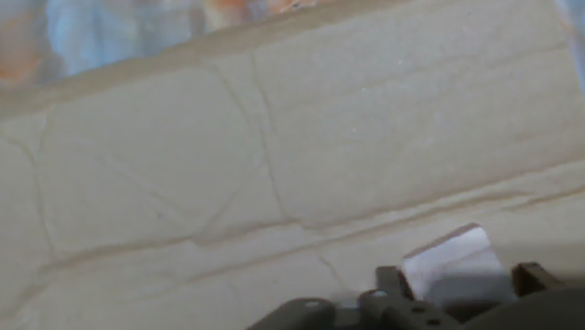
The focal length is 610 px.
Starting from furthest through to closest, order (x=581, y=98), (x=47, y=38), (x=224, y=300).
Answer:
(x=47, y=38) → (x=224, y=300) → (x=581, y=98)

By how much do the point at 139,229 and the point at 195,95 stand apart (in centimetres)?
5.8

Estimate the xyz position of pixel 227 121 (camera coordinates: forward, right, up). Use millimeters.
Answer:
(251, -26, 18)

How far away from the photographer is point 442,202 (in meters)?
0.235

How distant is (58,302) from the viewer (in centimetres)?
25.9

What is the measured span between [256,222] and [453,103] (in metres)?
0.091

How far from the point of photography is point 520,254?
0.752 ft

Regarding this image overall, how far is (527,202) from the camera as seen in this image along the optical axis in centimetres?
22.9

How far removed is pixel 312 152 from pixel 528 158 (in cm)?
8.5

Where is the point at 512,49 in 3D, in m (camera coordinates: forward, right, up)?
(0.231, 0.086, 0.045)

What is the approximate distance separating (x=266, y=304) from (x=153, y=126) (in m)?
0.085

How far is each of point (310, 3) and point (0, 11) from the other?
0.444 feet

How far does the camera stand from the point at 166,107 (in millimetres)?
255

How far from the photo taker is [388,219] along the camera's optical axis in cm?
23.8

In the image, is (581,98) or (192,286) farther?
(192,286)

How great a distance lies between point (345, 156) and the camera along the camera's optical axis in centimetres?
24.2

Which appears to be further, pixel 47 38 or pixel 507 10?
pixel 47 38

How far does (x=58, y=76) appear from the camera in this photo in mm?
272

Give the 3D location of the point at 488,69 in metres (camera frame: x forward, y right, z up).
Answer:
(0.232, 0.077, 0.037)

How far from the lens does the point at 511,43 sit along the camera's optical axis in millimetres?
231

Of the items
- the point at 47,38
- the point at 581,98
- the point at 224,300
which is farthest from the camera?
the point at 47,38

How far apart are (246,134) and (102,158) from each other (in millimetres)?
60
